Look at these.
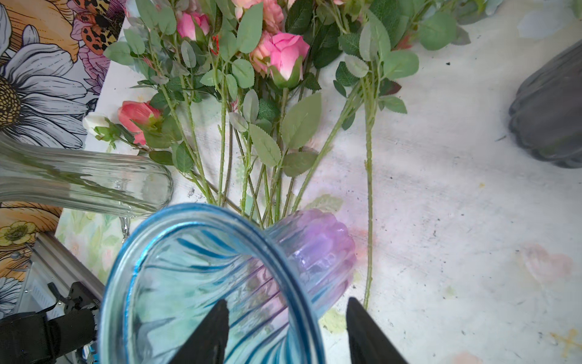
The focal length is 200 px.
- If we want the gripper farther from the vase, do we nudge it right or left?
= right
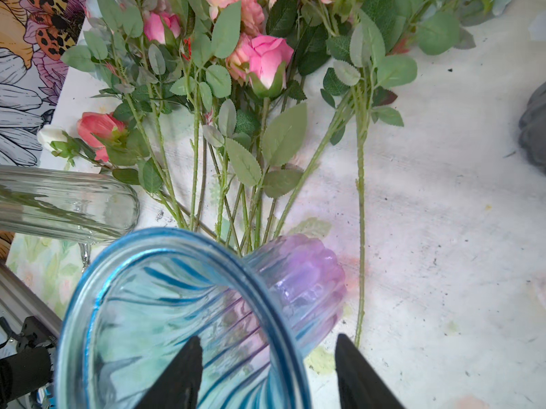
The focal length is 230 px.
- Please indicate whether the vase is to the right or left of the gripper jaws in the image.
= left
